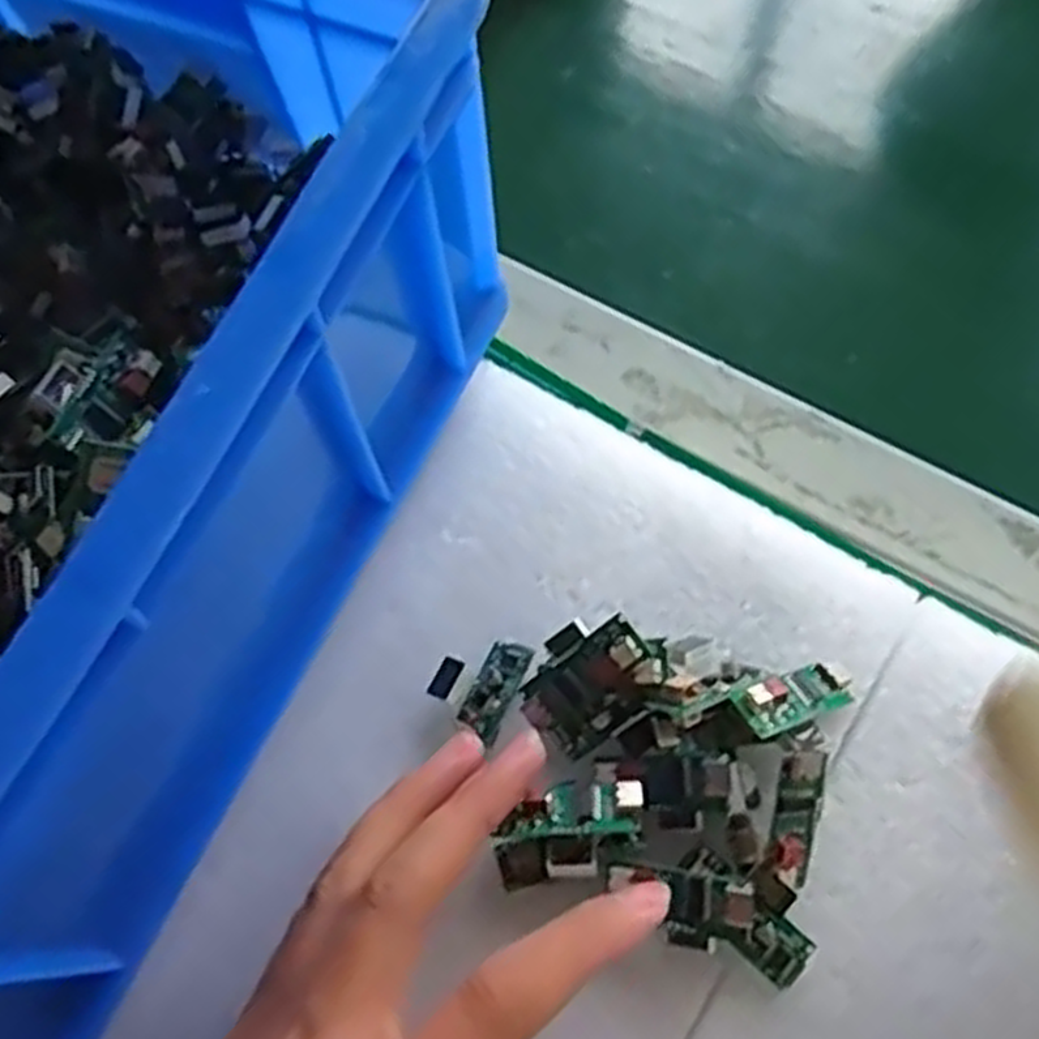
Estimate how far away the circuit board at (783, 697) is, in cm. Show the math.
Edge pixels: (737, 714), (845, 674)
True span ~ 3.1 cm
Apparent span = sqrt((845 - 737)**2 + (714 - 674)**2) = 115 px
Focal length ~ 1010 px
Distance from the camera = focal length * true span / apparent span = 1010 * 3.1 / 115 = 27.2 cm
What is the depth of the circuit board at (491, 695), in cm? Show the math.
Edge pixels: (531, 648), (484, 747)
True span ~ 3.1 cm
Apparent span = sqrt((531 - 484)**2 + (747 - 648)**2) = 110 px
Distance from the camera = focal length * true span / apparent span = 1010 * 3.1 / 110 = 28.5 cm
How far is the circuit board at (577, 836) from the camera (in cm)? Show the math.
Edge pixels: (492, 845), (640, 819)
True span ~ 3.9 cm
Apparent span = sqrt((640 - 492)**2 + (845 - 819)**2) = 150 px
Distance from the camera = focal length * true span / apparent span = 1010 * 3.9 / 150 = 26.3 cm
